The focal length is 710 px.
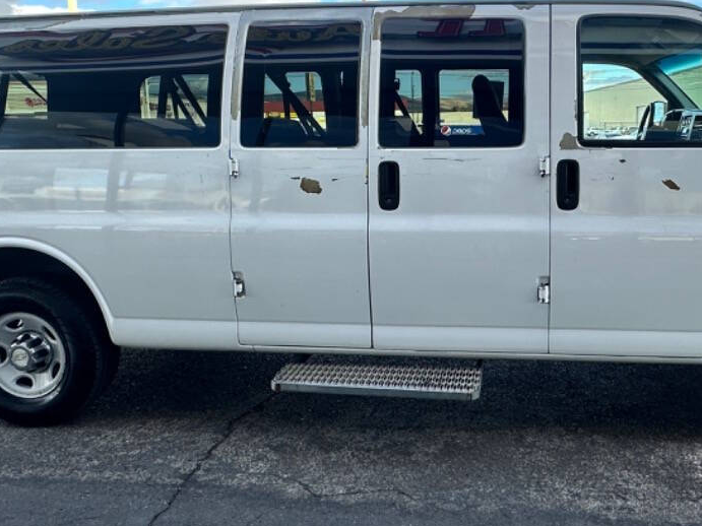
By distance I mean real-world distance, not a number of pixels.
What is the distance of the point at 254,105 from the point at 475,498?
218cm

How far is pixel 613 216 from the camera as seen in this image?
3.22m

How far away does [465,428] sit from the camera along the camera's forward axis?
392cm

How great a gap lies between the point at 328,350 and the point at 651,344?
165 centimetres

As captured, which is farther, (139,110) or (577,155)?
(139,110)

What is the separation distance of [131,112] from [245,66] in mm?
662

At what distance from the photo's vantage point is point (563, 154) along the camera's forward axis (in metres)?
3.22

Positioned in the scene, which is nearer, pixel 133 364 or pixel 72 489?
pixel 72 489

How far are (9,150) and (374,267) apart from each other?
6.83 ft

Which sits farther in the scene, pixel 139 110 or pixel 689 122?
pixel 139 110

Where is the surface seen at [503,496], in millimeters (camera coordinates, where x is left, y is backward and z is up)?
(-694, -3197, -1043)

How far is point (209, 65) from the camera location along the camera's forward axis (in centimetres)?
373

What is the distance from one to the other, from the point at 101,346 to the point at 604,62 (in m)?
3.08

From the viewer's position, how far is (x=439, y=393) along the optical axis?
3417mm

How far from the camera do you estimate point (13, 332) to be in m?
4.27

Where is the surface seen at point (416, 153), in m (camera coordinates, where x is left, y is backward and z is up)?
(-0.32, -3.41, 0.54)

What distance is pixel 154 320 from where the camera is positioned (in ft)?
13.2

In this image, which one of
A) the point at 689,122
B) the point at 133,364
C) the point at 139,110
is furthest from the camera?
the point at 133,364

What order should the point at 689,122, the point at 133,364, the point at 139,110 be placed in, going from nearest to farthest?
the point at 689,122 → the point at 139,110 → the point at 133,364

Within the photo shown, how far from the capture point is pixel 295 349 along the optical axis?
385 centimetres

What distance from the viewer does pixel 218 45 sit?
3708 millimetres

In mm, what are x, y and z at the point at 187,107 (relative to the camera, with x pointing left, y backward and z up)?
(832, -3761, 817)

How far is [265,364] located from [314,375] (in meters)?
1.51
